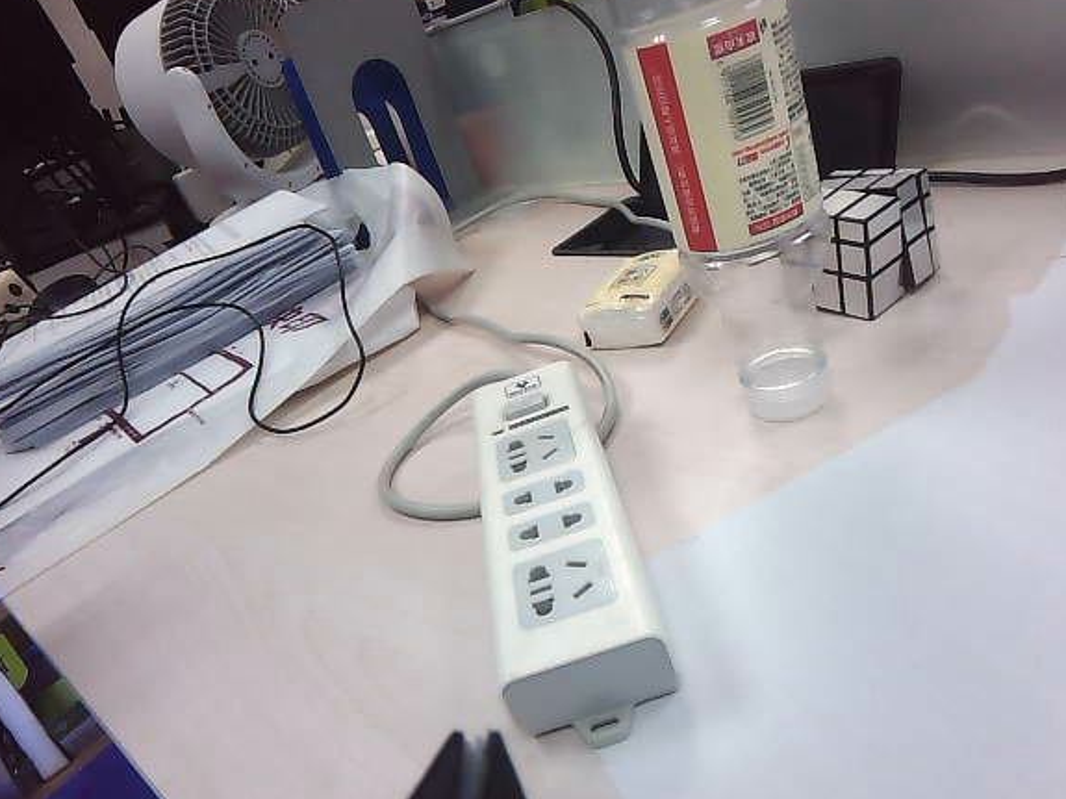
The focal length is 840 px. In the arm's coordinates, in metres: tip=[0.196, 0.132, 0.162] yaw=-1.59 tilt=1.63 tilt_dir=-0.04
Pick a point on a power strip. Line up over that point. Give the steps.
Power strip: at (560, 549)
Spot straight below the gripper: below the image
Error right in the image ≈ -0.027 m
Error up in the image ≈ 0.183 m
Image right, in the arm's axes = (cos(yaw), sin(yaw)) = (cos(-1.59), sin(-1.59)) = (-0.019, -1.000)
Image up, in the arm's axes = (-sin(yaw), cos(yaw)) = (1.000, -0.019)
Move = error right * image right + error up * image up = -0.027 * (-0.019, -1.000) + 0.183 * (1.000, -0.019) = (0.184, 0.024) m
Goal = tip + move = (0.196, 0.132) + (0.184, 0.024) = (0.380, 0.156) m
Length of the move = sqrt(0.184^2 + 0.024^2) = 0.186 m
Lined up before the move (within 0.02 m)? 0.186 >= 0.02, so no
